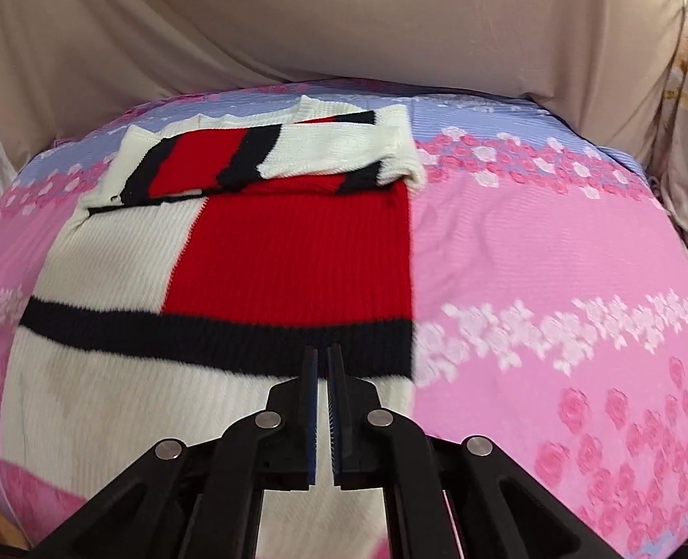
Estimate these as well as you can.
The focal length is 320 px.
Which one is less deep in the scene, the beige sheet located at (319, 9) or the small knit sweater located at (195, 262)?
small knit sweater
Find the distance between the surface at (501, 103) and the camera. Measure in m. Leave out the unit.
0.48
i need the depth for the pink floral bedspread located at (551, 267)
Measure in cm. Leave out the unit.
28
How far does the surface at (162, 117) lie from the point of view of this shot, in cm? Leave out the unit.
51
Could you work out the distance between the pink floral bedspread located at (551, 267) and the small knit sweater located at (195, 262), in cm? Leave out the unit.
35
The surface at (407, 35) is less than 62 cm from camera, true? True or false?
True
